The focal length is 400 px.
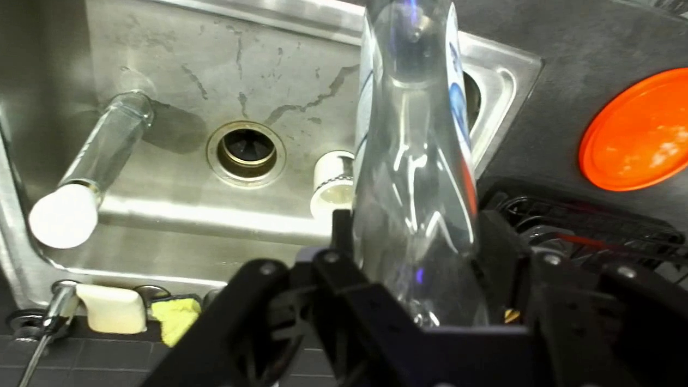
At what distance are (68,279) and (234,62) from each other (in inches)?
13.78

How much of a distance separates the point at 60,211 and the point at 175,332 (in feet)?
0.91

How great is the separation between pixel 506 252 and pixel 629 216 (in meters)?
0.49

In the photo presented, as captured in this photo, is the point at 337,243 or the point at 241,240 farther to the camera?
the point at 241,240

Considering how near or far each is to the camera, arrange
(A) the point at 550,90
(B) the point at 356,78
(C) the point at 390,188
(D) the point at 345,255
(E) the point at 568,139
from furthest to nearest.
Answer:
(B) the point at 356,78 → (E) the point at 568,139 → (A) the point at 550,90 → (C) the point at 390,188 → (D) the point at 345,255

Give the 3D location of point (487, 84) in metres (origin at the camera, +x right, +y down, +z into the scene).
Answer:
(0.148, -0.112, 0.411)

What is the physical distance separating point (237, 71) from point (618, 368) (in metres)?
0.50

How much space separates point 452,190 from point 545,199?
36.9 cm

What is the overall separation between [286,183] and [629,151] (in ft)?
1.49

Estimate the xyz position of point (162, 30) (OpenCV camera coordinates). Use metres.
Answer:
(-0.209, -0.188, 0.461)

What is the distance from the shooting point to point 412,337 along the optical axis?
3.27 inches

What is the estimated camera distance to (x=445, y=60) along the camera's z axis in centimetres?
17.4

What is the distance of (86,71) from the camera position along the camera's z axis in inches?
18.75

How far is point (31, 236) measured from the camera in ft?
1.54

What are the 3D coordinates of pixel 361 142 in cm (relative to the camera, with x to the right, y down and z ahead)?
(0.7, -2.2, 16.8)

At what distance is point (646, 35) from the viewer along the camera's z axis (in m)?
0.40

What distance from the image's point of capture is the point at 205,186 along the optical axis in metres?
0.61

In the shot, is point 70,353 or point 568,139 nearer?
point 568,139

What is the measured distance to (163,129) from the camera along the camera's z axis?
0.54 meters

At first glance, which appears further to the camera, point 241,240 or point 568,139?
point 241,240

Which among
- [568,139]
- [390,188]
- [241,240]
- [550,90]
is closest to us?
[390,188]

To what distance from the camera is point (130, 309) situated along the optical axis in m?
0.54

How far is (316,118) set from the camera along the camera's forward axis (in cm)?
55.3
